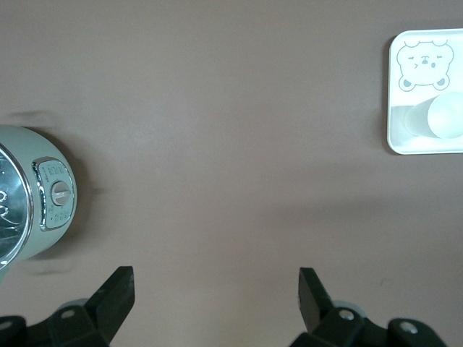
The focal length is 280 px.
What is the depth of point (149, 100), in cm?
52.8
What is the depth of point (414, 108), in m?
0.49
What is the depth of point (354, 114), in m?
0.53
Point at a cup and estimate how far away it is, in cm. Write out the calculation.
Pixel: (436, 117)
Edges: (433, 97), (433, 136)
Span in the image = 136 - 97 = 39 px
True span ≈ 6.1 cm
Depth = focal length × true span / span in the image = 280 × 6.1 / 39 = 43.8 cm
